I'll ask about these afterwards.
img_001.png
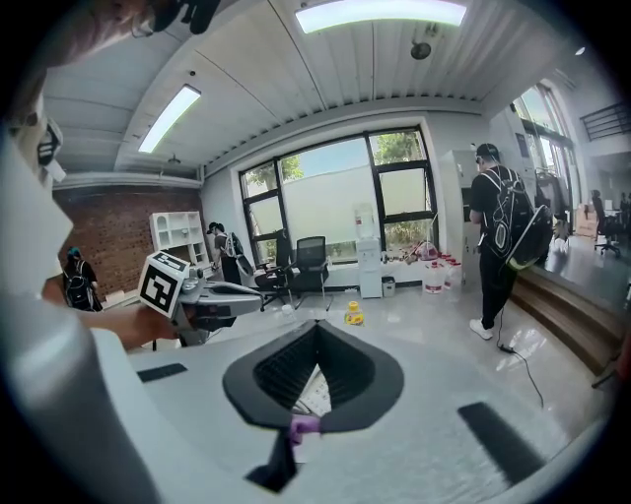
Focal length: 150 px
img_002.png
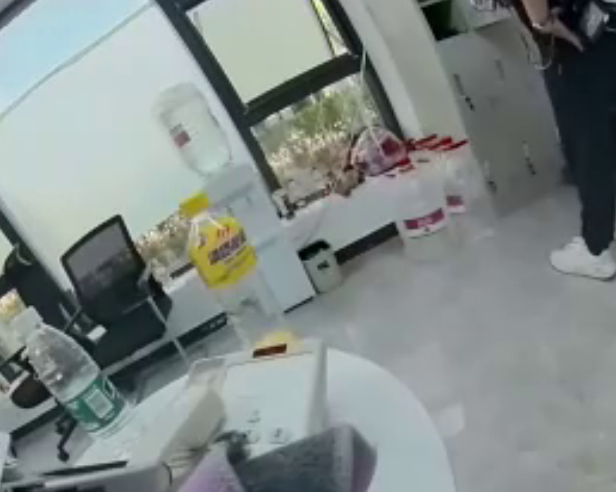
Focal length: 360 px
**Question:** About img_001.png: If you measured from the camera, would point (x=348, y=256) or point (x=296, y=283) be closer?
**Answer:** point (x=296, y=283)

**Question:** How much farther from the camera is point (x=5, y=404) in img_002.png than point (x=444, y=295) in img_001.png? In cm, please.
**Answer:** 48

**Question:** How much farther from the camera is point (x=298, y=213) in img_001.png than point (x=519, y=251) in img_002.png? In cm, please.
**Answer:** 100

